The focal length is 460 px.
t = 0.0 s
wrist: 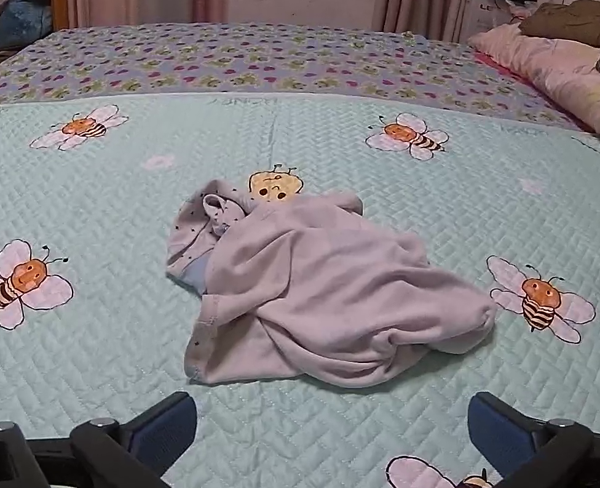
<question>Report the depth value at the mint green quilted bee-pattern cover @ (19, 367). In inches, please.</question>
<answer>13.7</answer>
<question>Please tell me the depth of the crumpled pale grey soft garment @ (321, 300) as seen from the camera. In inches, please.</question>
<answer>15.4</answer>
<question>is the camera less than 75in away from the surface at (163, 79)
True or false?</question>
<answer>True.</answer>
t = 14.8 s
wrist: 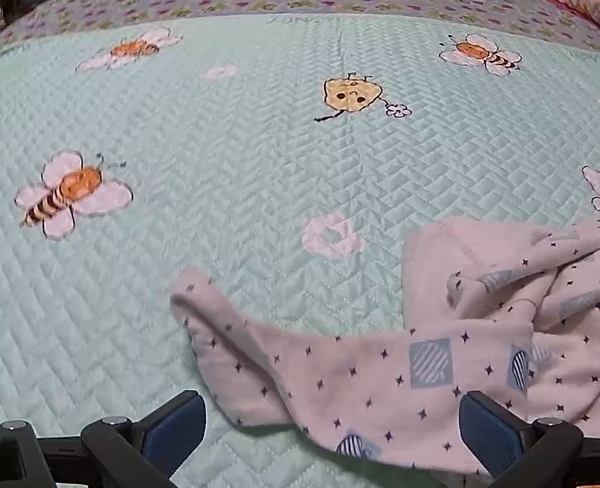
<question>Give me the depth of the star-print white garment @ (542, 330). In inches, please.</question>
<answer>9.8</answer>
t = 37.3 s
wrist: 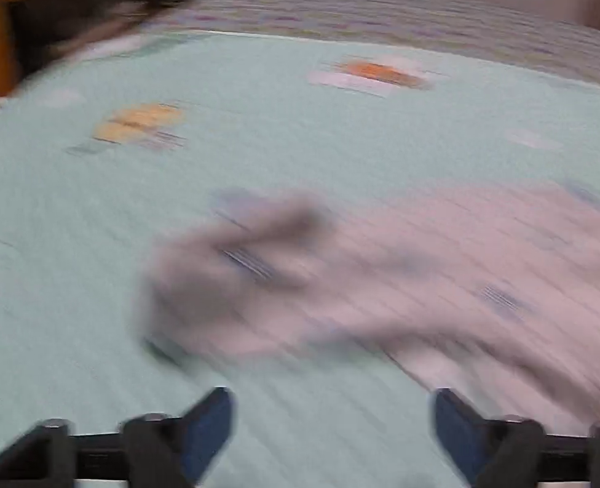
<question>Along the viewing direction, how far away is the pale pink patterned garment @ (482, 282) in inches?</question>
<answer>10.4</answer>
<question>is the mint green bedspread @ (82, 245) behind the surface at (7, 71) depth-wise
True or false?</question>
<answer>False.</answer>
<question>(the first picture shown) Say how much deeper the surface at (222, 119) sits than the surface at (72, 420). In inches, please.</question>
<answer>18.2</answer>
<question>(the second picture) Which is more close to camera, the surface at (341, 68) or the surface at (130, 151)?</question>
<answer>surface at (130, 151)</answer>
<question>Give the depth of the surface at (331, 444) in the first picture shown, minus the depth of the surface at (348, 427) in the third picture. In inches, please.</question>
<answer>5.0</answer>
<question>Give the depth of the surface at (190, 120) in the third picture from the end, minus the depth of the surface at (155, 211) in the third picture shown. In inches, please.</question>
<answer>17.4</answer>
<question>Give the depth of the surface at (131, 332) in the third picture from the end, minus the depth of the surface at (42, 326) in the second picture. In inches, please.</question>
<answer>4.2</answer>
